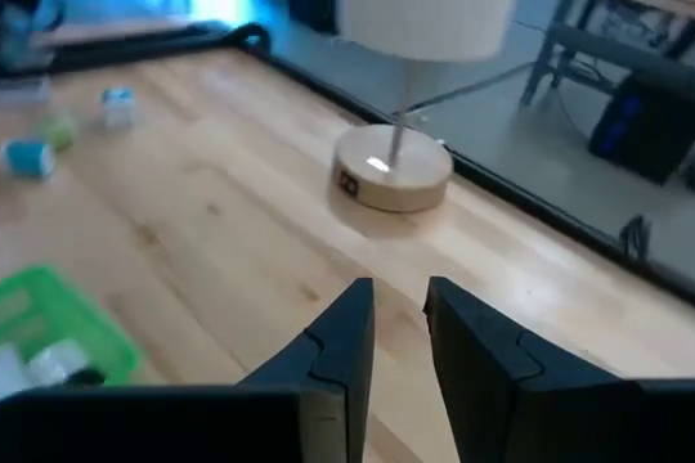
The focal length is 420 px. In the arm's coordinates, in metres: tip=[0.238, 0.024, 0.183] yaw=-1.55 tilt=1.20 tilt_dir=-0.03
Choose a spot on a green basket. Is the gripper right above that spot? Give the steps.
Green basket: at (30, 313)
Spot straight below the gripper: below the image
Error right in the image ≈ -0.220 m
Error up in the image ≈ 0.100 m
Image right, in the arm's axes = (cos(yaw), sin(yaw)) = (cos(-1.55), sin(-1.55)) = (0.021, -1.000)
Image up, in the arm's axes = (-sin(yaw), cos(yaw)) = (1.000, 0.021)
Move = error right · image right + error up · image up = -0.220 · (0.021, -1.000) + 0.100 · (1.000, 0.021) = (0.095, 0.222) m
New position = tip + move = (0.238, 0.024) + (0.095, 0.222) = (0.333, 0.246) m
Length of the move = √(0.095² + 0.222²) = 0.241 m
Lined up (within 0.02 m)? 0.241 ≥ 0.02, so no
